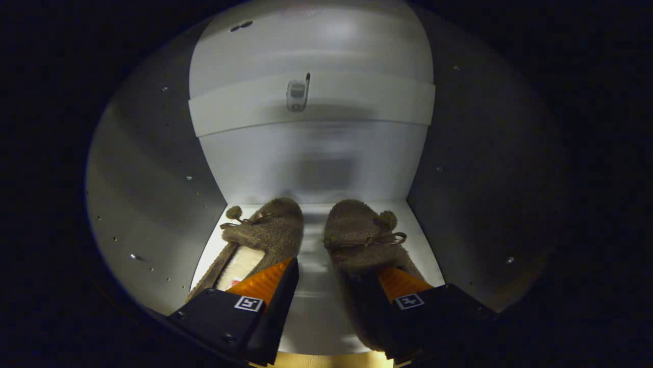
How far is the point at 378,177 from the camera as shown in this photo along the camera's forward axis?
10.23 inches

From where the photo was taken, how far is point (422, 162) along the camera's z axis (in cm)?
22.5

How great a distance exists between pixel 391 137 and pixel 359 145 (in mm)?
47

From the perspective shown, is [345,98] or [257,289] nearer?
[257,289]

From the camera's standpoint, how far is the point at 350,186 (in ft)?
0.891

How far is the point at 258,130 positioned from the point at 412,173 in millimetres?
248

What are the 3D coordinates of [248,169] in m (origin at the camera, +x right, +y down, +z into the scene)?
(-0.132, -0.038, 0.243)

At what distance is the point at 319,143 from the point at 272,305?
0.210 meters

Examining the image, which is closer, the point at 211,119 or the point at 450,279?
the point at 450,279

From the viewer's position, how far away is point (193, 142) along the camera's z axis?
0.609 ft

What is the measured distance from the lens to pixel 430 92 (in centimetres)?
15.6

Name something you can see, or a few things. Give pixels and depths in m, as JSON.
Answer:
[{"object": "shoe cabinet", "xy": [311, 306], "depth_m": 0.145}, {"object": "small metal fitting", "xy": [298, 94], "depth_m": 0.170}, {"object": "back wall", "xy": [317, 158], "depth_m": 0.233}]

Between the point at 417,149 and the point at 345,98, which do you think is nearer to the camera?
the point at 345,98

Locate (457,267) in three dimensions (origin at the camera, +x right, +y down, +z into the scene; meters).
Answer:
(0.144, 0.100, 0.129)

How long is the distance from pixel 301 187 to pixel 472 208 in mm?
243

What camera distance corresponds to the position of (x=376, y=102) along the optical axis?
17.8cm

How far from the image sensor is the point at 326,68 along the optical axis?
0.146 m

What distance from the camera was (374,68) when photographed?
0.145 m
